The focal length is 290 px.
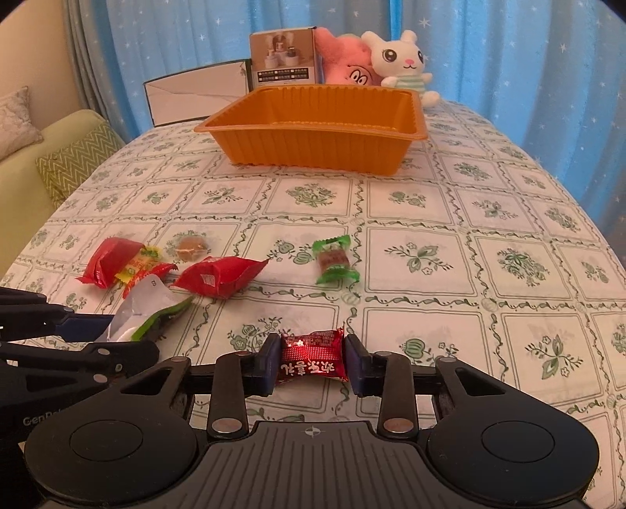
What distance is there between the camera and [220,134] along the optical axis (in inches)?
12.55

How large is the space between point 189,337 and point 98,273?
11.3 cm

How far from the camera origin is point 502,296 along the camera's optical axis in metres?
0.188

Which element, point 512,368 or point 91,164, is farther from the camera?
point 91,164

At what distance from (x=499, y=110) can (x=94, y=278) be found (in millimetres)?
968

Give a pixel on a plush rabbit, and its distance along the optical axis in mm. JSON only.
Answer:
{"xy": [403, 63], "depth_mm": 444}

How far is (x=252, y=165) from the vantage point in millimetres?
365

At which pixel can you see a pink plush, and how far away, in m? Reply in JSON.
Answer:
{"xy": [344, 58], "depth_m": 0.490}

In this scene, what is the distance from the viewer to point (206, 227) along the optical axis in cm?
27.4

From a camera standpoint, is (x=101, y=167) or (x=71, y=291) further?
(x=101, y=167)

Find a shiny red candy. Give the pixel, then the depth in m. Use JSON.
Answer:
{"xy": [310, 354], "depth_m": 0.133}

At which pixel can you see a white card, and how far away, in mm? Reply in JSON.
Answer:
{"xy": [195, 93], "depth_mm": 538}

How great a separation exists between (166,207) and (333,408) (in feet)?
0.945

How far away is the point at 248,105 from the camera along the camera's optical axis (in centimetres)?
40.5

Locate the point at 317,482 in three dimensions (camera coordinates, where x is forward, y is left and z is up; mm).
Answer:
(41, -1, -37)

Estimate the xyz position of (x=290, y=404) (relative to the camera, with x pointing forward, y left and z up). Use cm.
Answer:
(15.1, 1.2, -7.4)

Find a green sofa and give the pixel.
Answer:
[47,165]

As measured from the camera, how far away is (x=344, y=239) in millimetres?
223

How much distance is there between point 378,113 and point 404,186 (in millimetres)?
193

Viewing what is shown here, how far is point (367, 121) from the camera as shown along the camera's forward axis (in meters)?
0.426

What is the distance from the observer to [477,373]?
7.5 cm

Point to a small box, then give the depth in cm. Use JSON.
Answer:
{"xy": [283, 58], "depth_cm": 49.0}

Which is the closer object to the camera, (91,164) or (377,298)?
(377,298)
